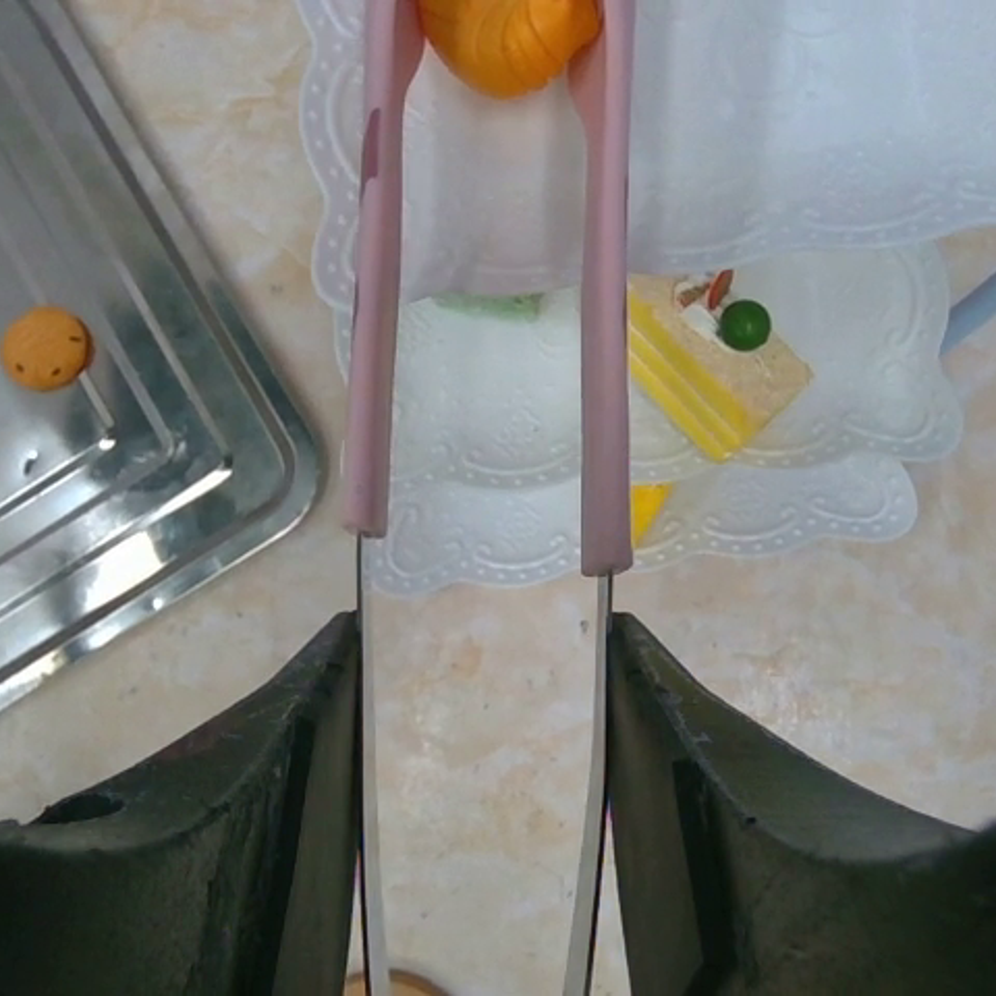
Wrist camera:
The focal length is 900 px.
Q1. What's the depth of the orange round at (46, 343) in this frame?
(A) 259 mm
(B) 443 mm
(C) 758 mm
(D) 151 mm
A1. (B) 443 mm

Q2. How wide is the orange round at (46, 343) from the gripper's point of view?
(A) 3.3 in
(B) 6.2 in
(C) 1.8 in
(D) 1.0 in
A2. (C) 1.8 in

